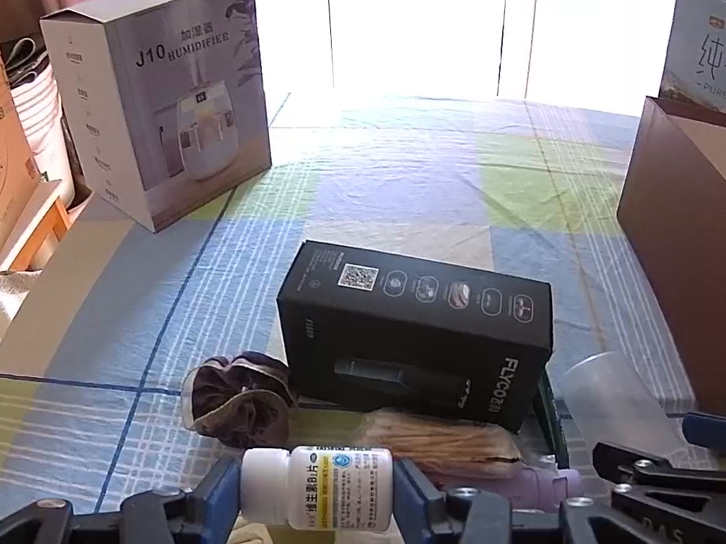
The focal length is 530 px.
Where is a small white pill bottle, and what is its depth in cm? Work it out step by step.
Position in the image: (308, 485)
Endpoints: (314, 529), (317, 446)
Apparent span = √((317 - 314)² + (529 - 446)²) = 83 px
True span ≈ 2.3 cm
Depth = focal length × true span / apparent span = 530 × 2.3 / 83 = 14.7 cm
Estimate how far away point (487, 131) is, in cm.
50.6
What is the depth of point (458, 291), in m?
0.234
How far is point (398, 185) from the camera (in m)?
0.437
